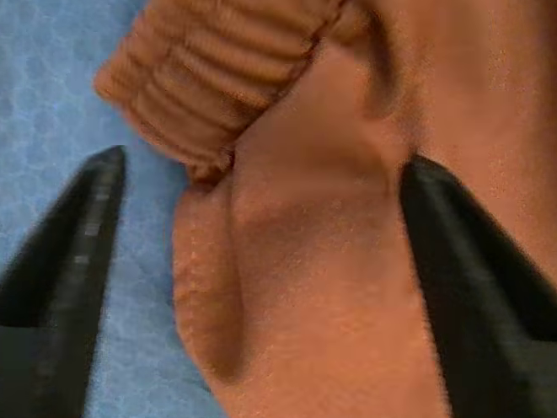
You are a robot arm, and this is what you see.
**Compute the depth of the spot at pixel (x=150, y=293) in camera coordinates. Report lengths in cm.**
15.5 cm

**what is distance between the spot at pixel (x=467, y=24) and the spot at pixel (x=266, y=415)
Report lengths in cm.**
10.5 cm

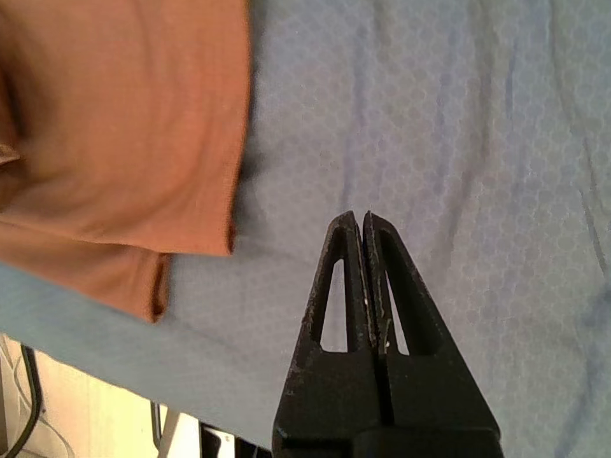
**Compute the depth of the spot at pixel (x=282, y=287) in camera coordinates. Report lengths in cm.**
24.0 cm

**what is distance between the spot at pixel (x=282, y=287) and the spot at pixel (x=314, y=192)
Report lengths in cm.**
6.0 cm

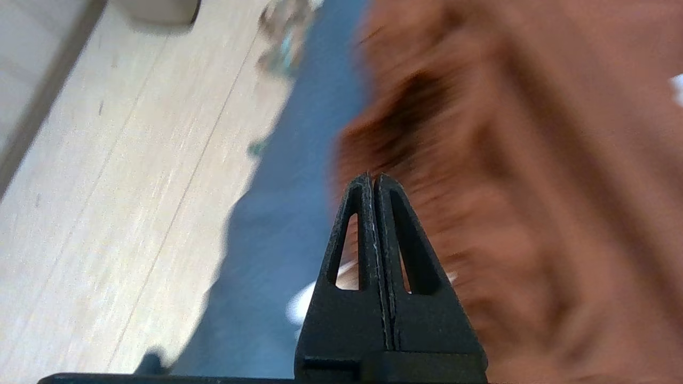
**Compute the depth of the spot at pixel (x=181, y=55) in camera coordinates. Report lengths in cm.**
100.9 cm

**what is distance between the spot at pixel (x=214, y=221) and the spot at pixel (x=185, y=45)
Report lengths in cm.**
53.7 cm

